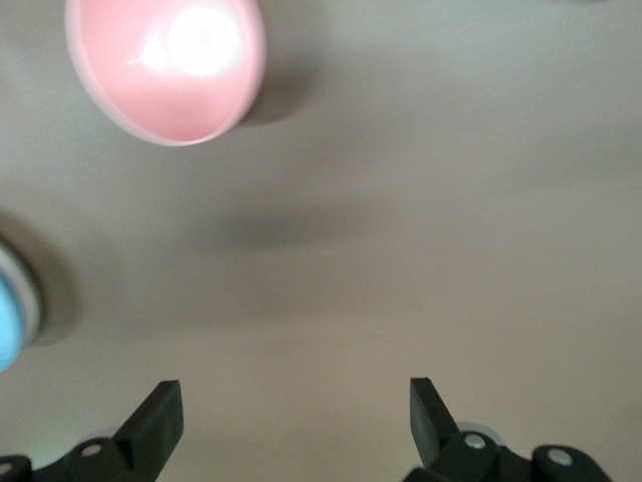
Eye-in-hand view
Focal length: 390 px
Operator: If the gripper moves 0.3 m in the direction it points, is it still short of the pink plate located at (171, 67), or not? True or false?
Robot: False.
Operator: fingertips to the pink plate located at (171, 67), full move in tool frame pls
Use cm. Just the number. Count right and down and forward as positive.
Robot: -11.4, -18.5, 18.0
